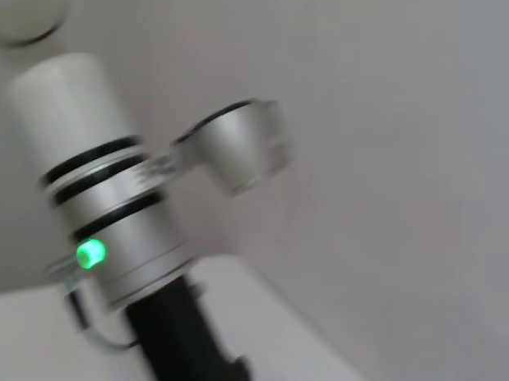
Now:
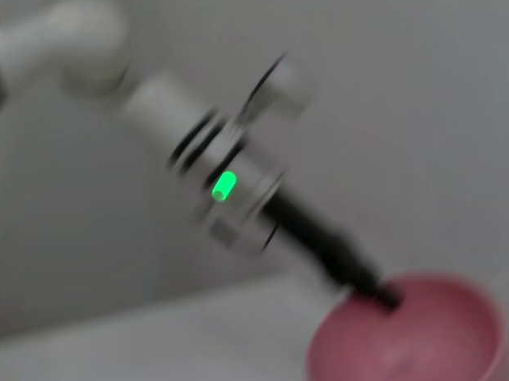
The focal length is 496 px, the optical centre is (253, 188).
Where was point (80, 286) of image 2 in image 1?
[18, 230]
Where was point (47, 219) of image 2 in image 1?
out of view
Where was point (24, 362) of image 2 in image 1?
out of view
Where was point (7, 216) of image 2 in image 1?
out of view
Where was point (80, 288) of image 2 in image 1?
[18, 232]
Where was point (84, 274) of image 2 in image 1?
[23, 218]
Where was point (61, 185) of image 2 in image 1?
[1, 120]
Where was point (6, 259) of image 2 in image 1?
out of view
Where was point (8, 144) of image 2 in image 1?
out of view
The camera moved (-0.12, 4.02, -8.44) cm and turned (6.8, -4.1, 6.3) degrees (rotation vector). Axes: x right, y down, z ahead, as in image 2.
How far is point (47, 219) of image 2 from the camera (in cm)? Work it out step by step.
Match in image 1: out of view, so can't triangulate
Depth by eye: about 110.5 cm
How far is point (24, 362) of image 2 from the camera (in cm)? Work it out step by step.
Match in image 1: out of view, so can't triangulate
Depth by eye: about 70.0 cm
